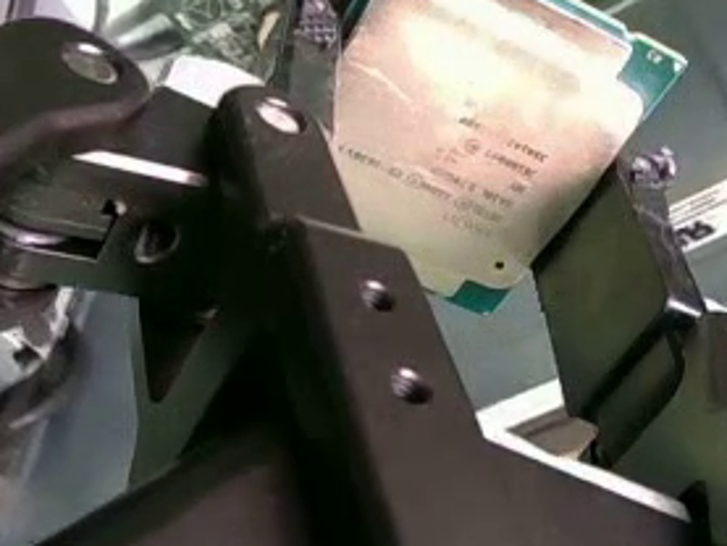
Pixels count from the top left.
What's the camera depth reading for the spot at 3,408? ~30.9 cm
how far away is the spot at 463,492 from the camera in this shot ~7.4 cm
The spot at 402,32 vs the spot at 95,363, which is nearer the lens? The spot at 402,32
